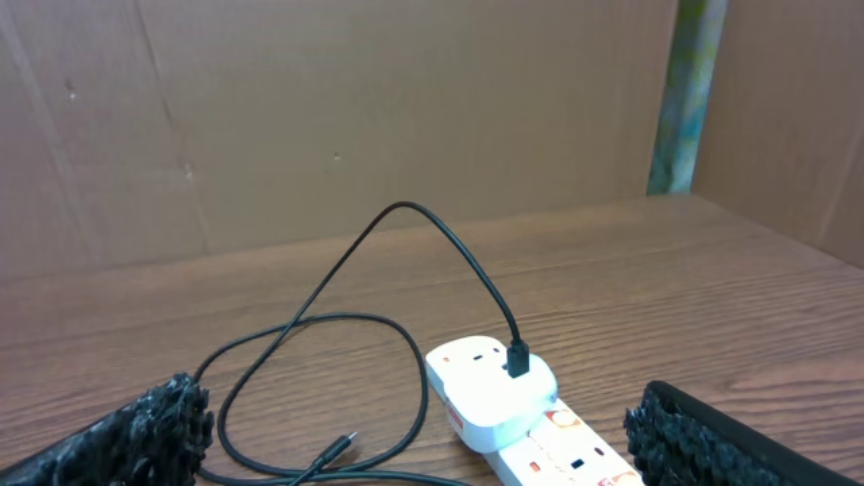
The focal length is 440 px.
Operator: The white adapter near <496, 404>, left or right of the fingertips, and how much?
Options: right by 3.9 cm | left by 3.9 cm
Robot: right by 3.9 cm
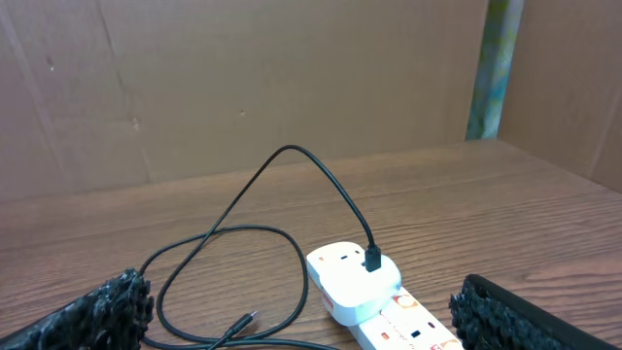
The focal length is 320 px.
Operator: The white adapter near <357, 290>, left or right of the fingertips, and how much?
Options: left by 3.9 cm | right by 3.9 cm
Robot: right by 3.9 cm
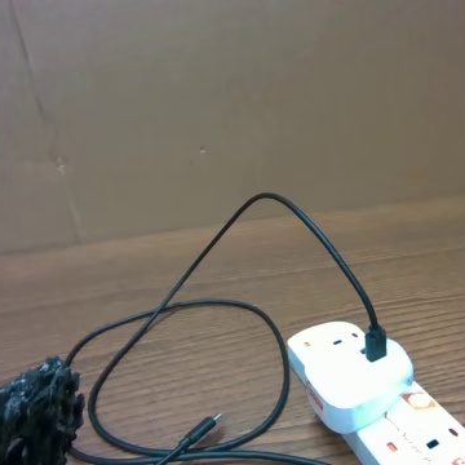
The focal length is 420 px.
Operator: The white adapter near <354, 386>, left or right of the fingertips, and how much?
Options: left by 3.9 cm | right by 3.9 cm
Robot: right by 3.9 cm
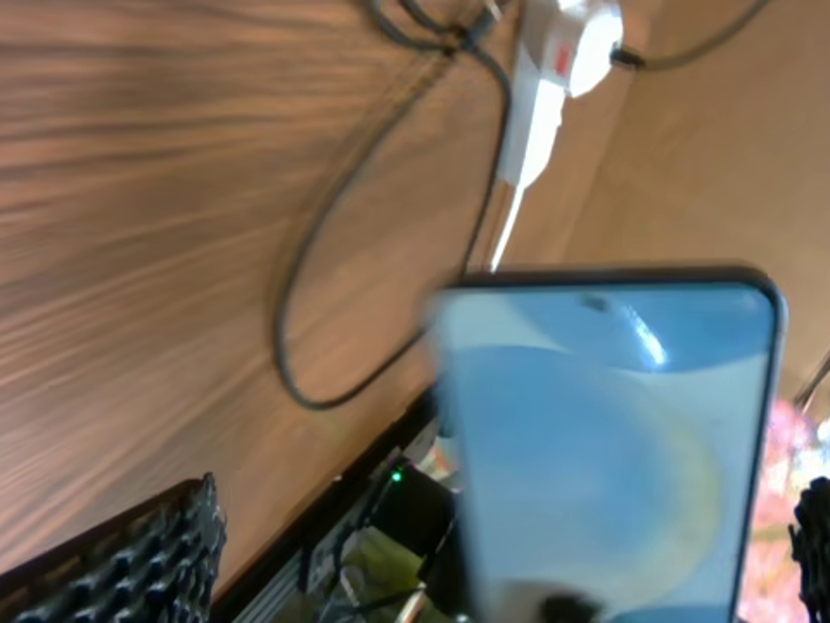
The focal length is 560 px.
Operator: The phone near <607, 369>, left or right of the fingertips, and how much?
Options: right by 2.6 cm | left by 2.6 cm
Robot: right by 2.6 cm
